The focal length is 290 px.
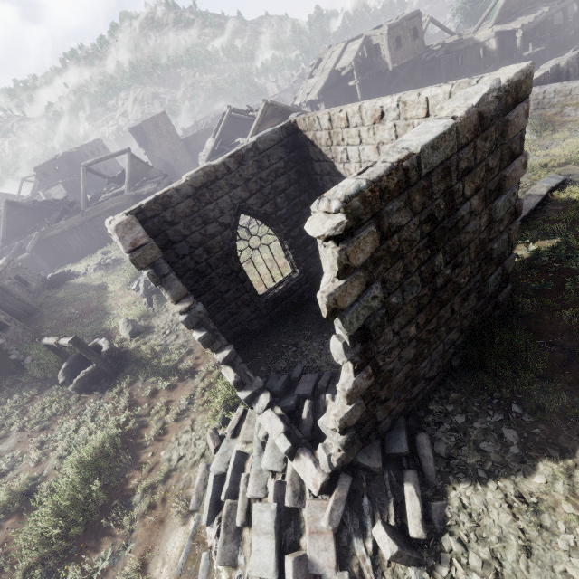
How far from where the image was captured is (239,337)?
383 inches

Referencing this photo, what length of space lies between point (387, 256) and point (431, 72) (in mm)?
42615

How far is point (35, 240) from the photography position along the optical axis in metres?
25.4

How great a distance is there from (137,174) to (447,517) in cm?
3224

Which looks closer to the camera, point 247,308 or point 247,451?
point 247,451

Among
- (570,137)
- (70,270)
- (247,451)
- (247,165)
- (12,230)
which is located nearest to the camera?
(247,451)

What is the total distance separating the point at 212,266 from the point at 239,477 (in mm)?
5248

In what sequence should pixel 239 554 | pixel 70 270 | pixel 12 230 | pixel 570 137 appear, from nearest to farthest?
pixel 239 554, pixel 570 137, pixel 70 270, pixel 12 230

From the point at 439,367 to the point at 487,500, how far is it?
7.15ft

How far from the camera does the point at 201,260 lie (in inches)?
319

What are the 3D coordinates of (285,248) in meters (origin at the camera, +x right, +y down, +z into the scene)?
(-0.14, -1.38, 9.70)

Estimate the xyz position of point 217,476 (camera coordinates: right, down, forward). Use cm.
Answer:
(-142, 370, 573)

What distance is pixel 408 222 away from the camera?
3707mm

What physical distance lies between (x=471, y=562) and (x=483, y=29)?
44533 mm

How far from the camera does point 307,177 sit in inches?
360

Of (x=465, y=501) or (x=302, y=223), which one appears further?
(x=302, y=223)

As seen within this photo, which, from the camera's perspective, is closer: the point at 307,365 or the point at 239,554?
the point at 239,554

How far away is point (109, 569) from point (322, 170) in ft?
34.0

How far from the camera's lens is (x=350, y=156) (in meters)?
7.36

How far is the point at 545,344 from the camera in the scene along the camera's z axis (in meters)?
5.77

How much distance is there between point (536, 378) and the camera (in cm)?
515

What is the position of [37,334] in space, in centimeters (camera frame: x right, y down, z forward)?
(-1203, 214, 1382)

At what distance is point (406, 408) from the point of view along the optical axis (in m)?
5.62
